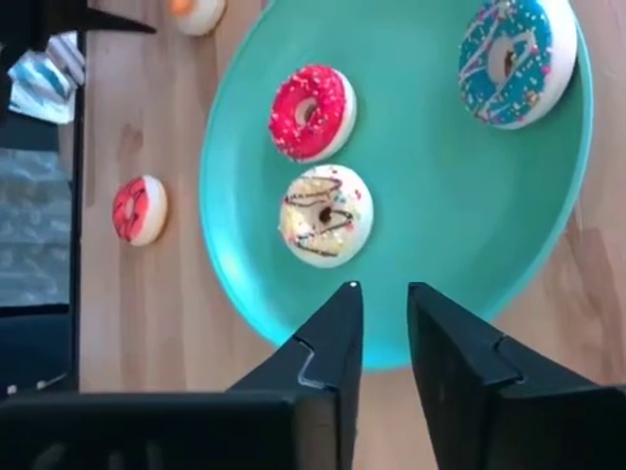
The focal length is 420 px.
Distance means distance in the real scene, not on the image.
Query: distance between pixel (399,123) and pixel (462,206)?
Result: The direct distance between pixel (399,123) and pixel (462,206) works out to 2.0 inches.
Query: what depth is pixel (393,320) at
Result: Pixel (393,320) lies at roughly 7.1 inches from the camera.
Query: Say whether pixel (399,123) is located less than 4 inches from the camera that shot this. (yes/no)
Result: no
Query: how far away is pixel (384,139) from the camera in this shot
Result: Relative to the camera, pixel (384,139) sits at a depth of 7.9 inches.
